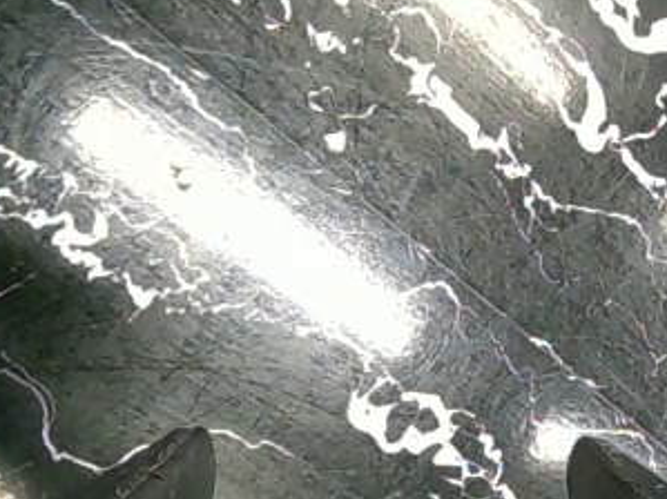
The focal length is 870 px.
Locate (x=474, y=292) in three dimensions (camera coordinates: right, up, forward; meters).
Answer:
(0.050, -0.016, 0.305)

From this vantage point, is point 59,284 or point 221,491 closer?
point 59,284

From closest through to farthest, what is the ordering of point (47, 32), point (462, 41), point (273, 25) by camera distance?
point (47, 32) → point (273, 25) → point (462, 41)

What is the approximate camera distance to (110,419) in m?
0.260

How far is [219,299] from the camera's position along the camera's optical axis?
269 millimetres

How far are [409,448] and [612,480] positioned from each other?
0.187 metres

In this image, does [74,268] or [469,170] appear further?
[469,170]

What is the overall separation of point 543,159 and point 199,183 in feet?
0.406

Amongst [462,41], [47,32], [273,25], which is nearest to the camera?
[47,32]

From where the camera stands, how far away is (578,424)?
331 millimetres

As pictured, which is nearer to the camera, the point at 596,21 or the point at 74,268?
the point at 74,268

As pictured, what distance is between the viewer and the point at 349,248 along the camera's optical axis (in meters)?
0.285

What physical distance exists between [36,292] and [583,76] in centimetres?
19.8

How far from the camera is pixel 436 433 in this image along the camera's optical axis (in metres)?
0.305

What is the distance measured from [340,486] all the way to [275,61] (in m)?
0.140

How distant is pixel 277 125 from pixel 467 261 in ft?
0.268

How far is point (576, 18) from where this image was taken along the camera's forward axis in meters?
0.309

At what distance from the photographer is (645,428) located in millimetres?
345

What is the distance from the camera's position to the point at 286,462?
0.284 meters

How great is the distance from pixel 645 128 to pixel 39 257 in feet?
0.721

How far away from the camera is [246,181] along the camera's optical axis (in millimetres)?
269

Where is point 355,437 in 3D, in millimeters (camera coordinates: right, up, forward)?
(8, -64, 292)

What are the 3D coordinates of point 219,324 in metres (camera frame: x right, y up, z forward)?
(-0.035, -0.023, 0.270)
